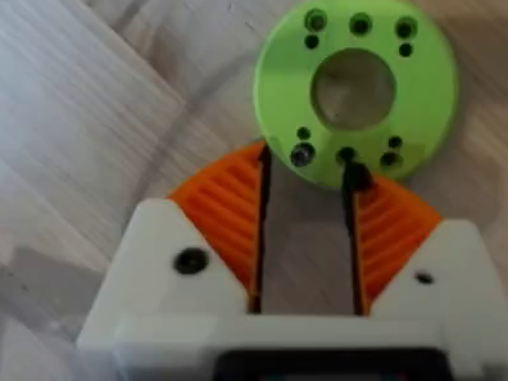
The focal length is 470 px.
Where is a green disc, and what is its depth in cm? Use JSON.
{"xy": [354, 19], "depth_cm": 20.4}
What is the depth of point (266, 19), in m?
0.219
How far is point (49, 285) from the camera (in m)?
0.250
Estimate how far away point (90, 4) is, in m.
0.226
